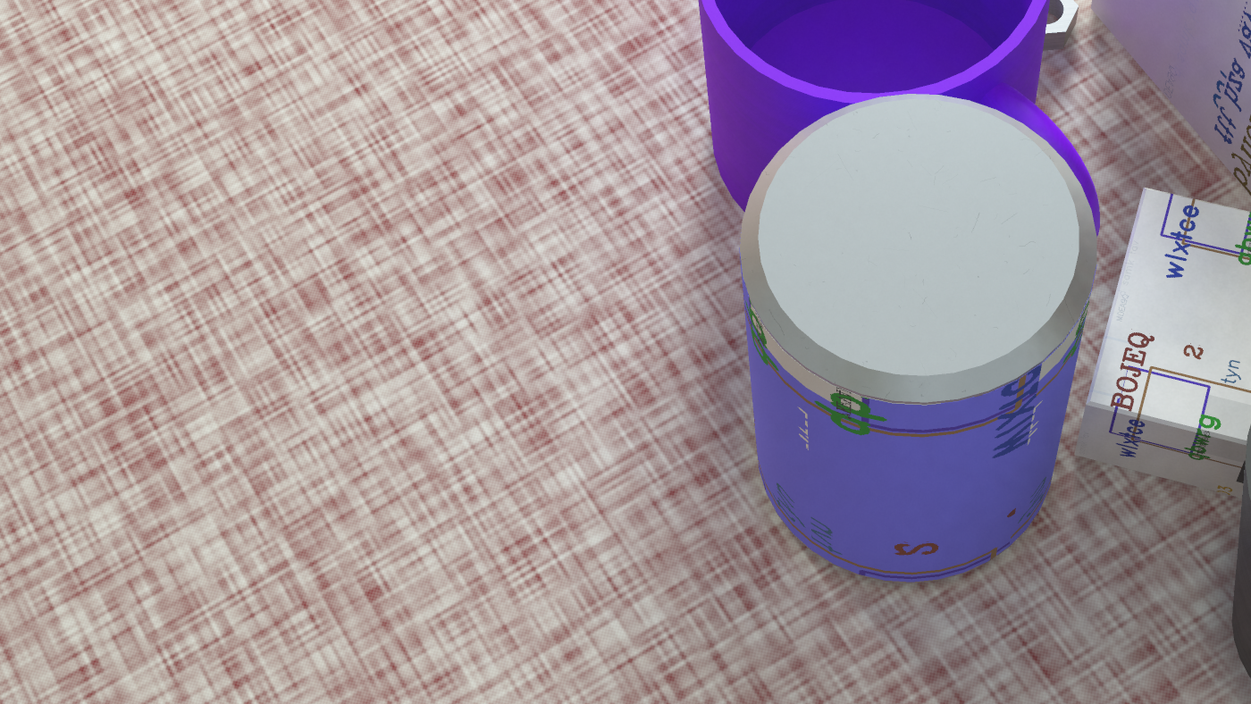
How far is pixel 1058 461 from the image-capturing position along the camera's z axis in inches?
21.46

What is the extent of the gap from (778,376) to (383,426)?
141 mm

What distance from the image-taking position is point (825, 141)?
464 millimetres

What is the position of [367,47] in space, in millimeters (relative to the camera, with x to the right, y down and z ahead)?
(-73, -86, 621)

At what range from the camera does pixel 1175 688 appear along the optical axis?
1.694 ft

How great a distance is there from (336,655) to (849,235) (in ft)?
0.578

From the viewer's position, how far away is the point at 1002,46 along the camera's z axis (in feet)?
1.676

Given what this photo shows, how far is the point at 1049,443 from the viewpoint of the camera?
0.495 metres

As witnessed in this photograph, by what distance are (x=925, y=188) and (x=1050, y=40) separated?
15.7cm

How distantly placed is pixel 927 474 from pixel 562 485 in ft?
0.381

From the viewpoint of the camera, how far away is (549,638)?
53.6 cm

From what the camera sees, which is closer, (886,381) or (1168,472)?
(886,381)

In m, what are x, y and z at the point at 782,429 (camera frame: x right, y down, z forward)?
(0.035, 0.017, 0.487)

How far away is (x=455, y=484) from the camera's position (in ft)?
1.827

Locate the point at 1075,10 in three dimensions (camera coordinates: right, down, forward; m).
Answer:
(0.123, -0.093, 0.595)

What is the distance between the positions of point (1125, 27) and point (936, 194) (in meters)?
0.161

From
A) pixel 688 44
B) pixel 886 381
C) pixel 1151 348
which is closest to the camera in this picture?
pixel 886 381

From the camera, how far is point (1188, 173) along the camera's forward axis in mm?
579

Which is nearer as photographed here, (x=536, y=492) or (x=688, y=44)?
(x=536, y=492)

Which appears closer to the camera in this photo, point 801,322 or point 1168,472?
point 801,322

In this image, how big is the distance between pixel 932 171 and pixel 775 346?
0.165 feet

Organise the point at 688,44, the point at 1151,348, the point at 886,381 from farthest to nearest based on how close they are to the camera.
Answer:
the point at 688,44 → the point at 1151,348 → the point at 886,381

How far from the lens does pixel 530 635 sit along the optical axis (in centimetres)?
53.7
